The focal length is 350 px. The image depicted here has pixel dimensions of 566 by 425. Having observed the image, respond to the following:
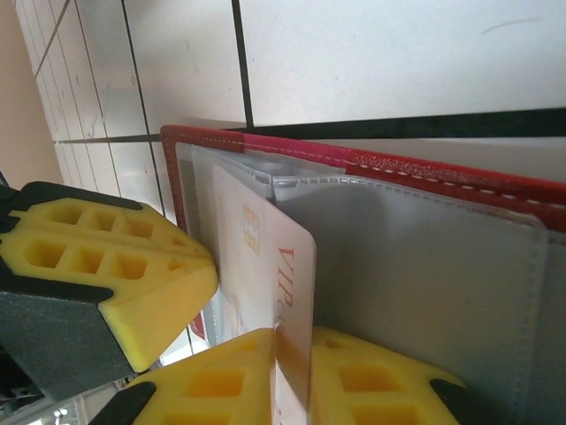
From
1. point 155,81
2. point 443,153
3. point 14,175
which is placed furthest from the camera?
point 14,175

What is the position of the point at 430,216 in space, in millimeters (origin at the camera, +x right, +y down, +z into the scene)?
(26, 0, 61)

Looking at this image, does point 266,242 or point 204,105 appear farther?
point 204,105

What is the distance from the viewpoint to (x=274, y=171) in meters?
0.083

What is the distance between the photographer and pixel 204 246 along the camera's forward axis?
5.50 inches

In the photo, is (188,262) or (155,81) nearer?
(188,262)

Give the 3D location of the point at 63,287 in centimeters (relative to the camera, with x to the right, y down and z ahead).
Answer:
(-6.0, 1.9, 9.5)

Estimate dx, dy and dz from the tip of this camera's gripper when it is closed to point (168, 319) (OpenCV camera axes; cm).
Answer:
(-3.9, -0.1, 2.0)

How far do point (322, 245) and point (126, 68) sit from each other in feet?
0.539

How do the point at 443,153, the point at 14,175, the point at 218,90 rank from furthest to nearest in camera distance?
the point at 14,175 → the point at 218,90 → the point at 443,153

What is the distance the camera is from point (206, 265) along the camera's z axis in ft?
0.393

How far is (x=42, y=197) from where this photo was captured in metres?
0.120

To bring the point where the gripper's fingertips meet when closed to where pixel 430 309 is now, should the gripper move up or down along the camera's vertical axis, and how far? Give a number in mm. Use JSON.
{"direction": "up", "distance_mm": 17}

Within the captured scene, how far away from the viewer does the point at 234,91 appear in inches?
4.28

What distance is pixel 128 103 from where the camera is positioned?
19.7cm

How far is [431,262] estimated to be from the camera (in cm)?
6.3

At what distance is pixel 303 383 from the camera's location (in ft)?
0.263

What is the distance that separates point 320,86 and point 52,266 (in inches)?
3.81

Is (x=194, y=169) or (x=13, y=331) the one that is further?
(x=194, y=169)

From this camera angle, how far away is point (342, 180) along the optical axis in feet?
0.240

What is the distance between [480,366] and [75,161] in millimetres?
472

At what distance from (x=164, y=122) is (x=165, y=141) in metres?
0.016

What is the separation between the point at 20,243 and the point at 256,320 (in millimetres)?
73

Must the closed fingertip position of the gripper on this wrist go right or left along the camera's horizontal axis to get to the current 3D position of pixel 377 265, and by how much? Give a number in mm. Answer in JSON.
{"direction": "right", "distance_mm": 18}

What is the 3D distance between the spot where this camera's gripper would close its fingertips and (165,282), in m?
0.043

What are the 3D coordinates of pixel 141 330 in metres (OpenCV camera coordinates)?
(-0.043, 0.035, 0.105)

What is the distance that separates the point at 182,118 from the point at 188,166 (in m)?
0.024
